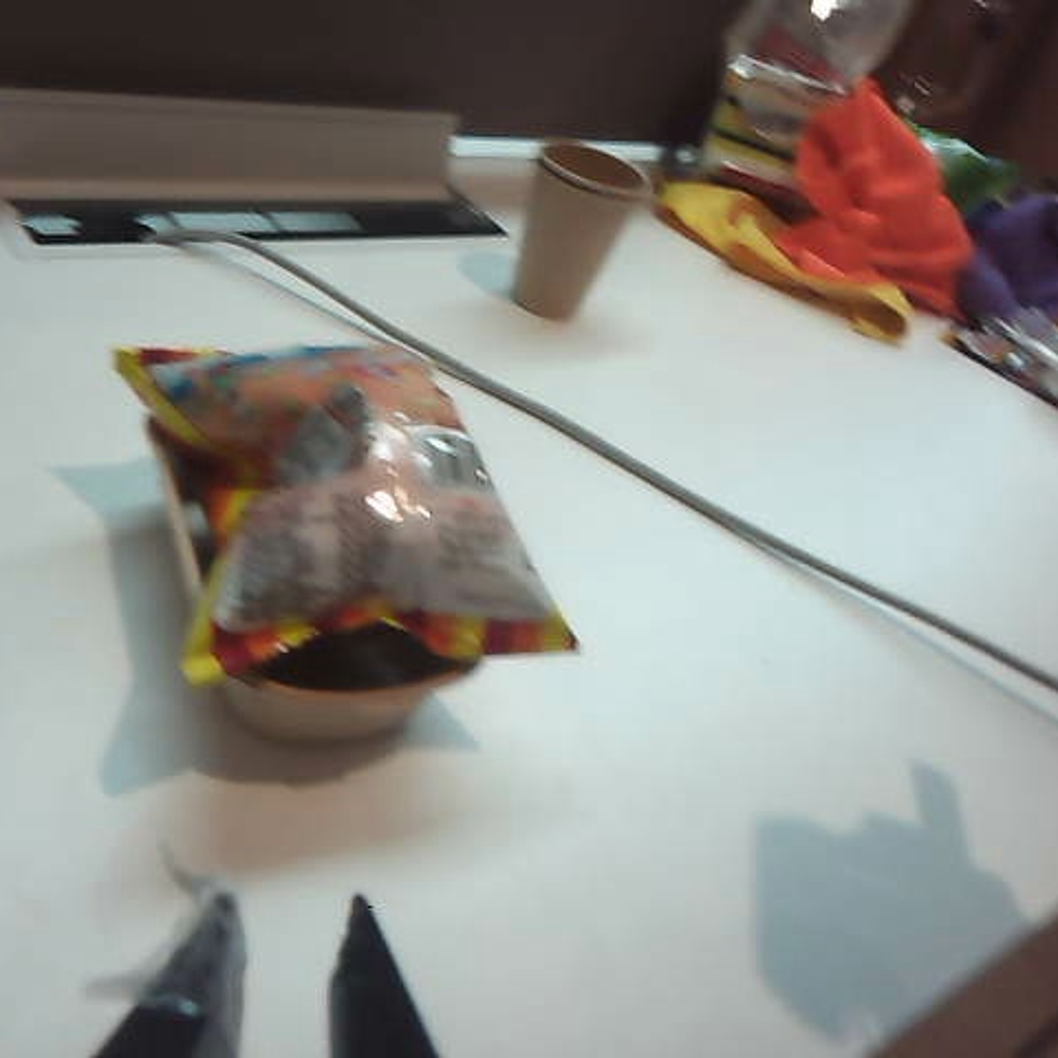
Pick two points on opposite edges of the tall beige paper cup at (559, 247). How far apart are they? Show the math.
Actual span ≈ 11.8 cm
Edges: (528, 309), (607, 152)
Span in pixels = √((607 − 528)² + (309 − 152)²) = 176 px
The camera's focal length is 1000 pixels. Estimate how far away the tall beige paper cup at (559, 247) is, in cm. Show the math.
Distance from the camera = focal length × actual span ÷ span in pixels = 1000 × 11.8 ÷ 176 = 67.0 cm
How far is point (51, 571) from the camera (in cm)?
41.7
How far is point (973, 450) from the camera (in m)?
0.72
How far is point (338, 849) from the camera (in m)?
0.35
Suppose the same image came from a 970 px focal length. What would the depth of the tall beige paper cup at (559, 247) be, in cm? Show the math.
Distance from the camera = focal length × actual span ÷ span in pixels = 970 × 11.8 ÷ 176 = 65.0 cm
